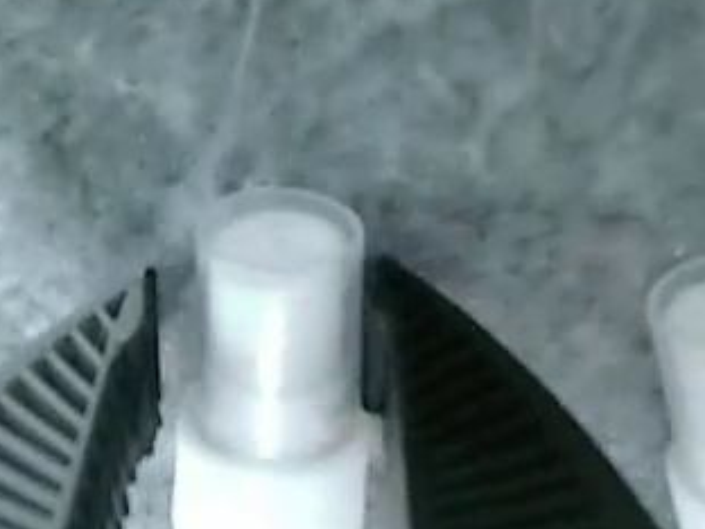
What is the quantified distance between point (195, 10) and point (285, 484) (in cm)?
5.5

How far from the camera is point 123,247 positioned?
127 millimetres

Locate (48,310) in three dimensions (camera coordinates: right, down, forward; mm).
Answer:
(-39, 6, 129)

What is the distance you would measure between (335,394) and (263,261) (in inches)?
0.73

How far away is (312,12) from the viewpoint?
116mm

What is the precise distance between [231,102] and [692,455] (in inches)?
2.76

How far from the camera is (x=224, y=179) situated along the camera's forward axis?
4.88 inches

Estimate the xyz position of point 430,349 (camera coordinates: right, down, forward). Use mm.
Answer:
(9, 9, 115)

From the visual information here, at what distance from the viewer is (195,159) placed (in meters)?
0.122

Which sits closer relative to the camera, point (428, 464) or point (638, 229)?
point (428, 464)

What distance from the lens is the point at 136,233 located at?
0.414 ft

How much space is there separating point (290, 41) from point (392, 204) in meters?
0.024

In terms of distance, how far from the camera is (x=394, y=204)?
12.7cm

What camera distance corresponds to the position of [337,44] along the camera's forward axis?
0.387 ft

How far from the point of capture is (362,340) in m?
0.124

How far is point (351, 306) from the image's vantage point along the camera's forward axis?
0.117 meters

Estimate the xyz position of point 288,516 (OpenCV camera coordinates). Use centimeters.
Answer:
(-0.8, 2.9, 12.0)

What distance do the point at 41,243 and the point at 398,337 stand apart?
4.6cm
